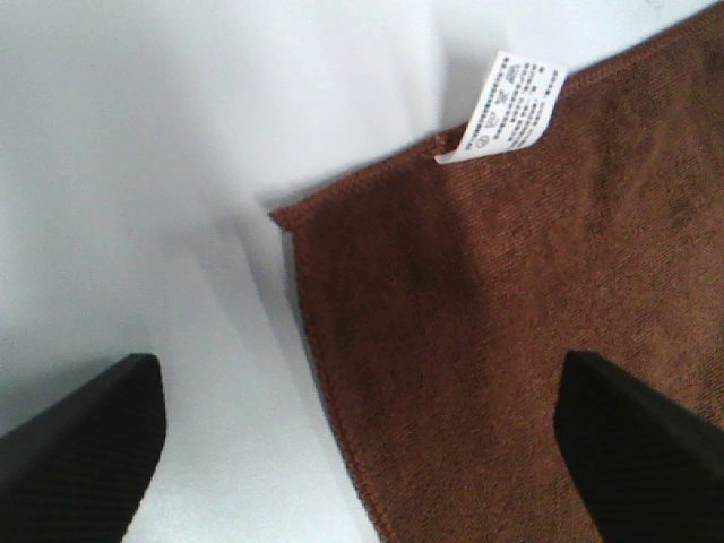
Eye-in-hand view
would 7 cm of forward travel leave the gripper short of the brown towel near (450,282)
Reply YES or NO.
NO.
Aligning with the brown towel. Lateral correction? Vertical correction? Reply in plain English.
The alignment correction needed for the brown towel in the gripper frame is 2.6 cm right and 0.9 cm up.
